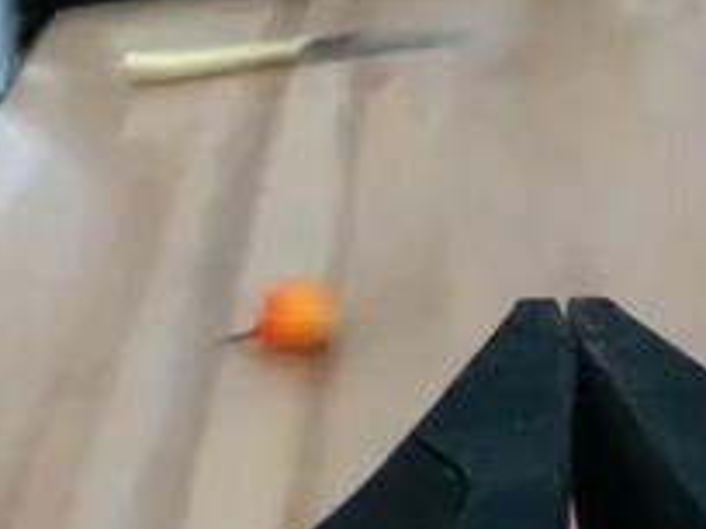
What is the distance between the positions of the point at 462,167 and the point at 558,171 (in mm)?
48

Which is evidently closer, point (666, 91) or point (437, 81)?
point (666, 91)

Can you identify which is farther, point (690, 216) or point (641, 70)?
point (641, 70)

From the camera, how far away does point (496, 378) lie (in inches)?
3.36

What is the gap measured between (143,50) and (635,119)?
322mm

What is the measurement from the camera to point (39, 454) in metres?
0.46

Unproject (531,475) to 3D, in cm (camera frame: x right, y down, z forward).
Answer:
(1.1, 1.3, 7.0)

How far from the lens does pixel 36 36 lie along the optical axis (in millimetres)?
754

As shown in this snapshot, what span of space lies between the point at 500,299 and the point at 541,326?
374mm

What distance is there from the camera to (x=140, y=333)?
1.639ft

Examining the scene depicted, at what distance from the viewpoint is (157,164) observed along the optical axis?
60.1 cm

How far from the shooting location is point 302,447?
432 millimetres

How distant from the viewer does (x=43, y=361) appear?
0.50 meters

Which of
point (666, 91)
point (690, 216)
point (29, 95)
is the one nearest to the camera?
point (690, 216)

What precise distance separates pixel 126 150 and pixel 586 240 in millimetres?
268

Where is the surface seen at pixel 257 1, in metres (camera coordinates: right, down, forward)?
(-0.061, -0.173, 0.726)

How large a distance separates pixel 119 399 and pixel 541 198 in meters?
0.21

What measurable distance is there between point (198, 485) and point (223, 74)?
0.31 metres

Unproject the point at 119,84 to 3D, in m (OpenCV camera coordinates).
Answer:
(-0.139, -0.109, 0.676)

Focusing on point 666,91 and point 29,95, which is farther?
point 29,95

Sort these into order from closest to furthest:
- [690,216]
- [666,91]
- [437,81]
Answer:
[690,216] < [666,91] < [437,81]

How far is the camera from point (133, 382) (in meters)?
0.48

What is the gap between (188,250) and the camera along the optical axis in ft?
1.76
